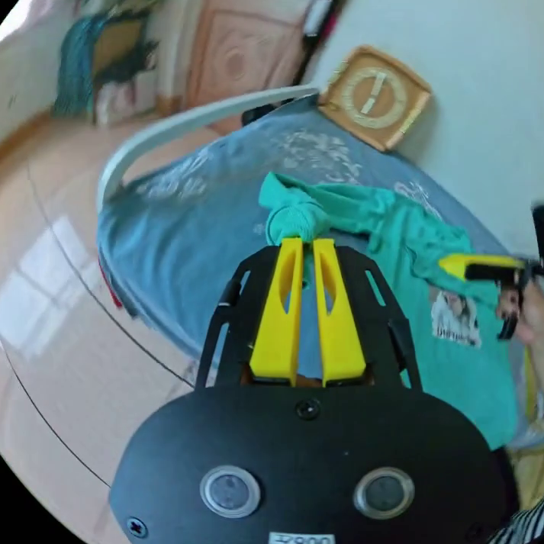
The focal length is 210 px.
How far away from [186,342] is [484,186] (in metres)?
1.427

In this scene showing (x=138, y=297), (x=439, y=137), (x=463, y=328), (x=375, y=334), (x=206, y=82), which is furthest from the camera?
(x=206, y=82)

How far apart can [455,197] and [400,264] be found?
34.15 inches

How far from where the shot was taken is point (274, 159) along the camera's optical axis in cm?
52.3

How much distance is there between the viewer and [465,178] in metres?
0.753

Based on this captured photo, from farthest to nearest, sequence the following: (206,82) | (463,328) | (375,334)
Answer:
1. (206,82)
2. (463,328)
3. (375,334)

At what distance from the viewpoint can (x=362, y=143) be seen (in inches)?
30.95

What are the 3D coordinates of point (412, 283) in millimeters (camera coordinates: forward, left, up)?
(465, -350, -37)

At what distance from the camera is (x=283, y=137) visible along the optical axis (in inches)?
23.26

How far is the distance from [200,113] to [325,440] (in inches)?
17.88

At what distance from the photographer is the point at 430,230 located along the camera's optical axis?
2.027ft

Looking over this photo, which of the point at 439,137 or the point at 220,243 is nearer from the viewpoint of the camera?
the point at 220,243

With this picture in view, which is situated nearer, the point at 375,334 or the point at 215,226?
the point at 375,334

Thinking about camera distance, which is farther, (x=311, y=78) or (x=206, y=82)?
(x=206, y=82)

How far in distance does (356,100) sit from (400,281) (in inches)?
34.53

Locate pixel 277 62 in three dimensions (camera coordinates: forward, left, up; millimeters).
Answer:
(851, 28, 1167)

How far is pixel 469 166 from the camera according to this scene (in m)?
0.701

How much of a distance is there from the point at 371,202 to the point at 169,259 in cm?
54.1

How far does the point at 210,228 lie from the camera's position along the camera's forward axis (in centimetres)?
37.0

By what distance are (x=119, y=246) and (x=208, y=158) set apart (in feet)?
0.906

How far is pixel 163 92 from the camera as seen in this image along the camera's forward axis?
131.5 cm

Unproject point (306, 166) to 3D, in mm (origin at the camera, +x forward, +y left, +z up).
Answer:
(560, -92, 300)

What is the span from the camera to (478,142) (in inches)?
23.49
